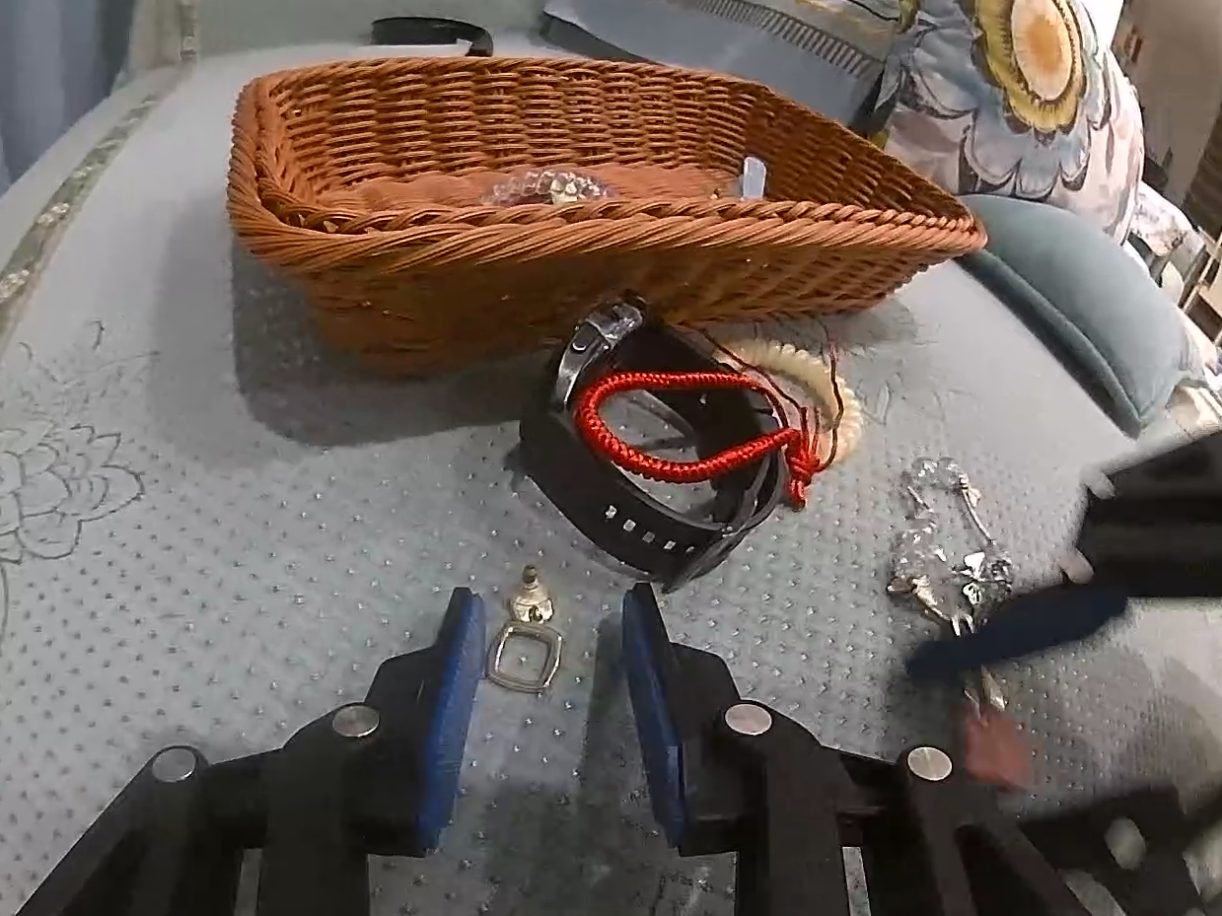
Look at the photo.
1. If I'm looking through this camera, how far away is the small silver square pendant?
[A] 6.1 cm
[B] 24.7 cm
[C] 12.3 cm
[C]
2. Give your best guess for how wide the small silver square pendant is. (Unit: cm)
1.4 cm
3. Can you tell how far the wicker basket is from the camera?
[A] 14.6 cm
[B] 48.1 cm
[C] 87.3 cm
[D] 26.5 cm
[A]
4. please estimate depth for the black watch
[A] 3.3 cm
[B] 12.9 cm
[C] 1.7 cm
[D] 6.5 cm
[B]
